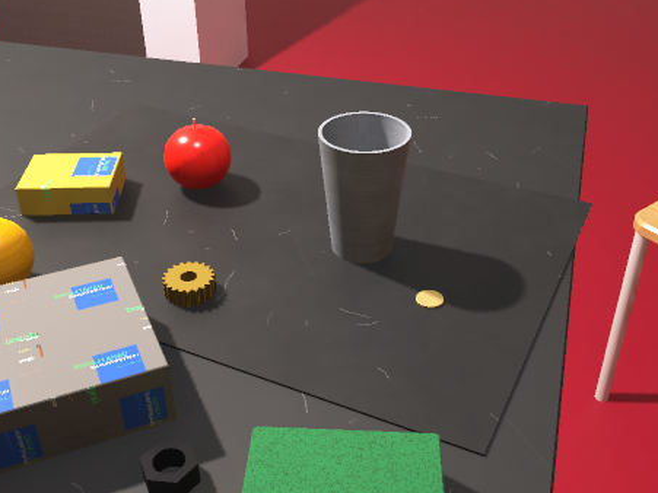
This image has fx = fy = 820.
distance camera the cup at (364, 181)
[A] 109.0 centimeters
[B] 64.7 centimeters
[C] 183.5 centimeters
B
distance camera the gear at (188, 283)
[A] 65.3 centimeters
[B] 116.1 centimeters
A
distance camera the nut at (175, 480)
[A] 472.5 centimeters
[B] 222.0 centimeters
[C] 104.3 centimeters
[D] 49.0 centimeters
D
distance camera the surface at (312, 371)
[A] 33.5 centimeters
[B] 59.1 centimeters
B
